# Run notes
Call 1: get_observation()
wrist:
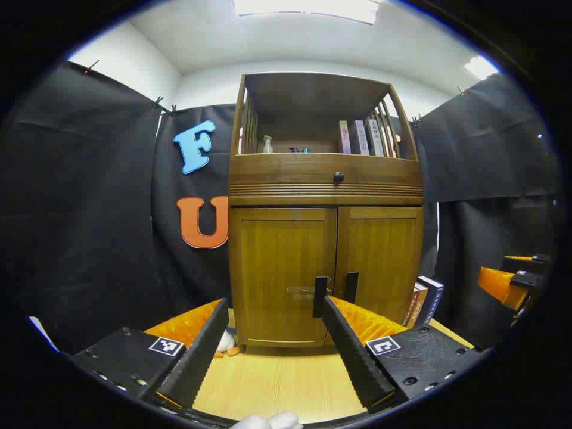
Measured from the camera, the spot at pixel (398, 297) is 45.9 cm away.
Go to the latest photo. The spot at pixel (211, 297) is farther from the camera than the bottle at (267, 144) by 12.9 cm.
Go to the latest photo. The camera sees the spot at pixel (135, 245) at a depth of 68.8 cm.
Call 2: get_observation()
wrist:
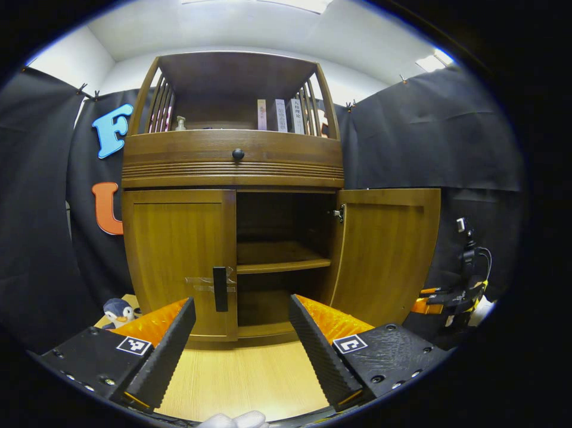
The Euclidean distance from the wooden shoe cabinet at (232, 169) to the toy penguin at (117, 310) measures 54.3 cm.
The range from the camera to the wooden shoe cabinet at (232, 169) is 38.9 cm.
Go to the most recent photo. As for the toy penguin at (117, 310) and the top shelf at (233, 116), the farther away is the top shelf.
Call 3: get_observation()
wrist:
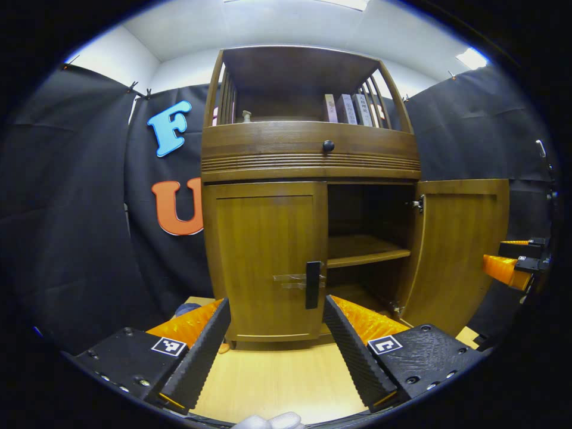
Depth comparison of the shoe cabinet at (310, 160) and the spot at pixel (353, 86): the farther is the spot at pixel (353, 86).
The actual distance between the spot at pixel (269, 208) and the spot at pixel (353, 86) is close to 71.7 cm.
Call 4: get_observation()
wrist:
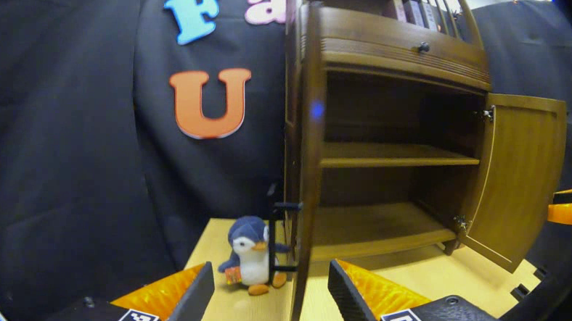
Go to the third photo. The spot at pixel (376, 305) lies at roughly 56.6 cm from the camera.
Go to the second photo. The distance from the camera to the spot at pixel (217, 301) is 38.5 cm.
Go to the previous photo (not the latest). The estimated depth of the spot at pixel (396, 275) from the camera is 50.9 cm.
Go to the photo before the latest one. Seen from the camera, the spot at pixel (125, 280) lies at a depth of 59.7 cm.
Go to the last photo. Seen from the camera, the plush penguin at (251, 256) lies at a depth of 46.1 cm.
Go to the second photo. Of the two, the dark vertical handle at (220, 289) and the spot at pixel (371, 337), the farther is the dark vertical handle at (220, 289).
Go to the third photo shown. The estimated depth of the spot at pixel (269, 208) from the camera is 38.9 cm.
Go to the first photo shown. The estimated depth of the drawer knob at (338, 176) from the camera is 44.9 cm.
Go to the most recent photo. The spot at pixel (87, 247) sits 47.9 cm from the camera.
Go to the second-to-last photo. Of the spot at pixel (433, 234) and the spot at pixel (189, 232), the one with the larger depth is the spot at pixel (189, 232).
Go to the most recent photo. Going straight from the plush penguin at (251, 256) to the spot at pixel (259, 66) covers 72.1 cm.
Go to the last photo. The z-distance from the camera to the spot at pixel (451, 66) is 41.7 cm.
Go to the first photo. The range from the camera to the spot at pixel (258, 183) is 45.6 cm.
